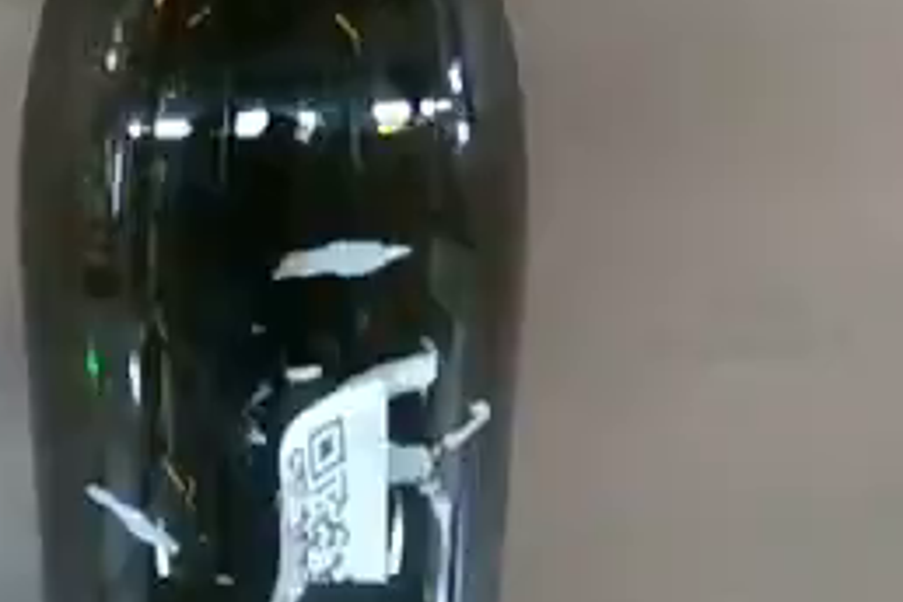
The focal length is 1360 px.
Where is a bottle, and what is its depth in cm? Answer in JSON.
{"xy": [274, 148], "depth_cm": 19.8}
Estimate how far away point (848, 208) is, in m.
0.295
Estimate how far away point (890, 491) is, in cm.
32.7
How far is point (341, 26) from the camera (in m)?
0.202
